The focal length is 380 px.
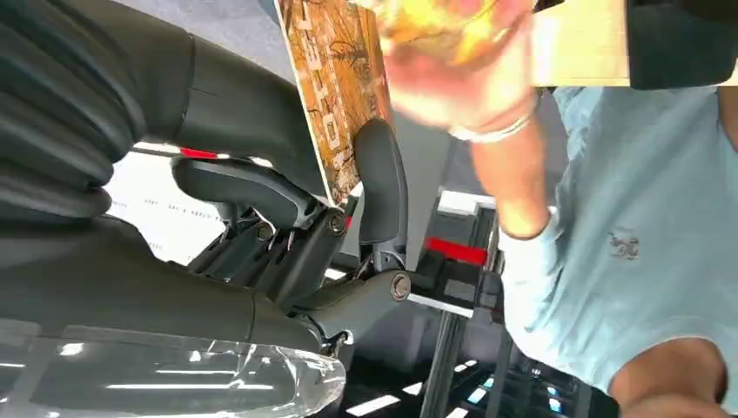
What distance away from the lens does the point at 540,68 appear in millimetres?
448

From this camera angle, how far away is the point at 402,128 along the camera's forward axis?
1091 mm

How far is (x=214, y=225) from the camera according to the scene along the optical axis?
10.909 ft

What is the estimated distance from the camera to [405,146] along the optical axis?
1069mm
